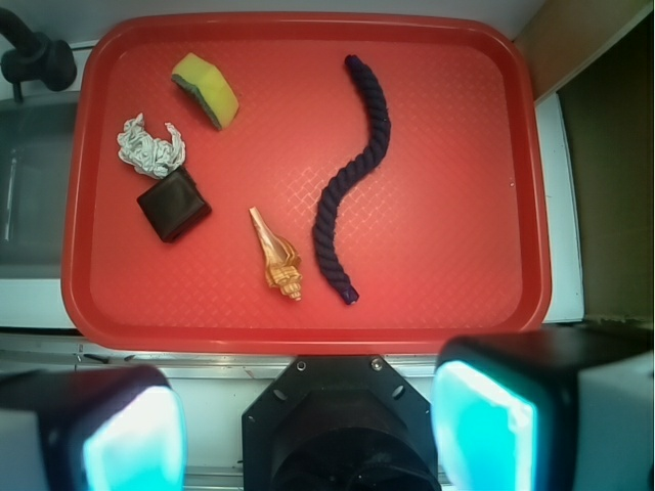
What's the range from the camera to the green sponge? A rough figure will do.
26 cm.
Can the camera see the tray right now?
Yes.
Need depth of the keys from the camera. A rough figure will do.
No keys in view.
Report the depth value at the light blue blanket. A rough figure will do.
Not in view.
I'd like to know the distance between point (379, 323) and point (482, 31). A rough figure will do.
28 cm.
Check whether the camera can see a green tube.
No.
